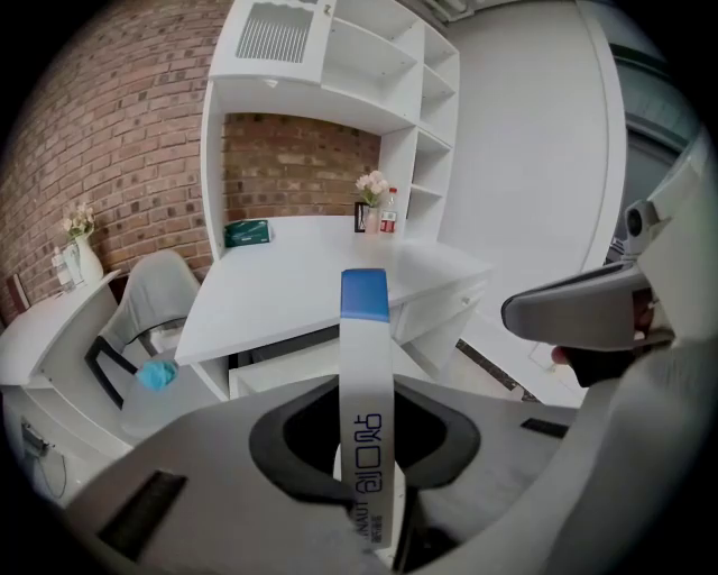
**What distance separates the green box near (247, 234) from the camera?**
approximately 52 centimeters

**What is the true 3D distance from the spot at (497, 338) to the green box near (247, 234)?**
approximately 148 centimeters

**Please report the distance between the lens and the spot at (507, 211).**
approximately 76 centimeters

